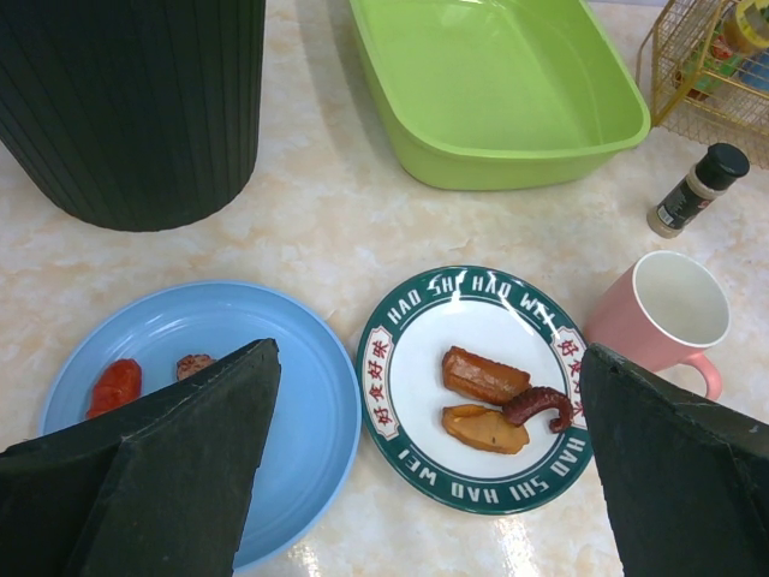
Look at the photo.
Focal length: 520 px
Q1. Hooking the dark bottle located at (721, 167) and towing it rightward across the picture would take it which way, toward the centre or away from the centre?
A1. away from the centre

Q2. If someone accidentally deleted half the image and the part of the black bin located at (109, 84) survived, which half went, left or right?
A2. right

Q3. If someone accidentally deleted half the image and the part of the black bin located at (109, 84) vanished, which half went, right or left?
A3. left

